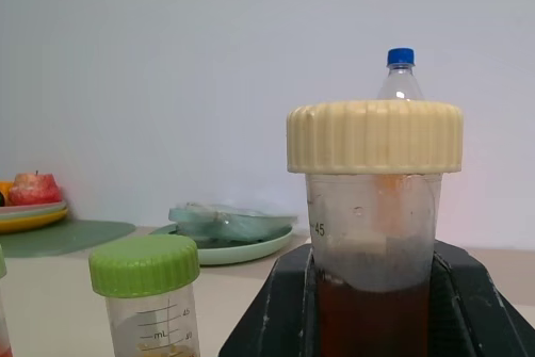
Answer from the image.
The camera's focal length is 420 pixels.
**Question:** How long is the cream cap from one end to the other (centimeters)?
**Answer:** 3.2

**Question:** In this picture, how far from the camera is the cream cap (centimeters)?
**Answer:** 6.9

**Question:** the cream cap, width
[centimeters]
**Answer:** 1.2

